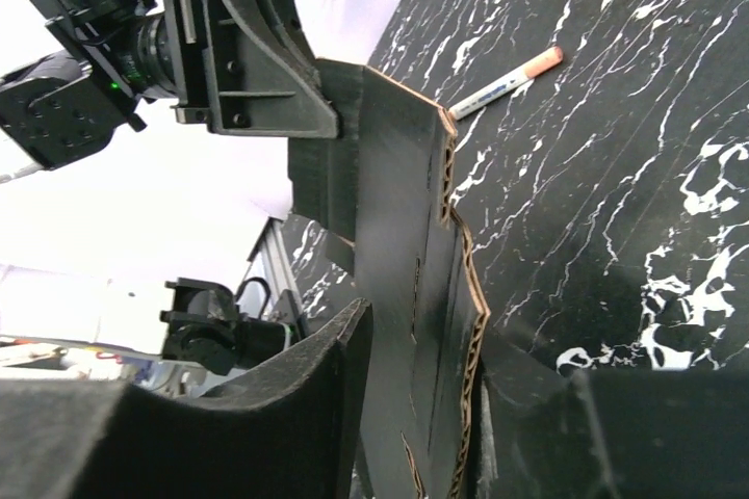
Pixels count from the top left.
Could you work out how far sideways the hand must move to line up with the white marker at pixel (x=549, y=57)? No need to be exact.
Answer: right by 10 centimetres
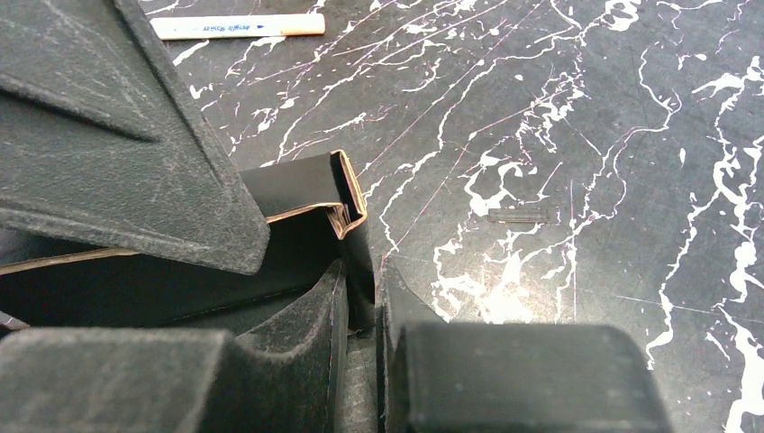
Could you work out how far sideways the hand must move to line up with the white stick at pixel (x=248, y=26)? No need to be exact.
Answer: left by 8 centimetres
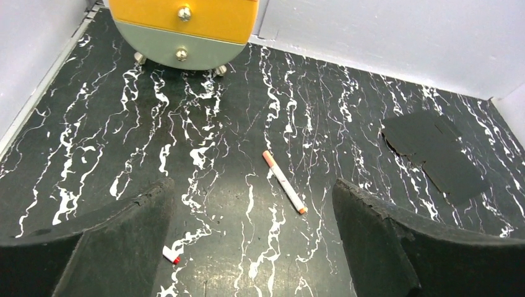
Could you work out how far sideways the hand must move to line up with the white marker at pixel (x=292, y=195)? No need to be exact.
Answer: right by 6 centimetres
